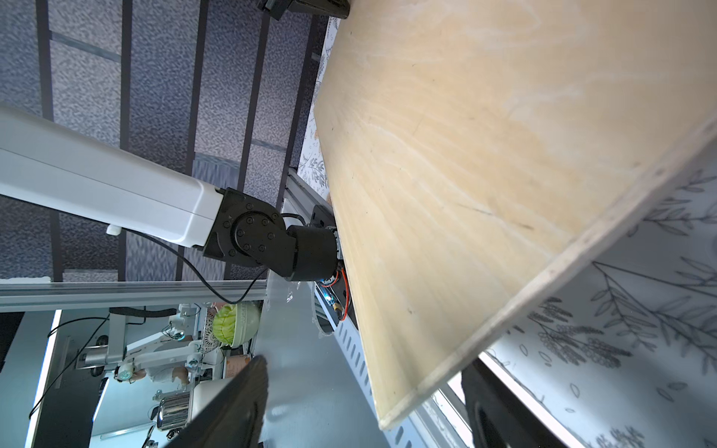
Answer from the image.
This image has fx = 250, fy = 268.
Q1. Give the depth of the pale plywood sheet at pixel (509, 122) relative to the camera. Give it in centimeters. Format: JSON
A1. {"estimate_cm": 7.8}

Q2. alignment move for the pale plywood sheet? Give it in centimeters. Format: JSON Use signs: + is right and down.
A2. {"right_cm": 4.5, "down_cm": -8.0}

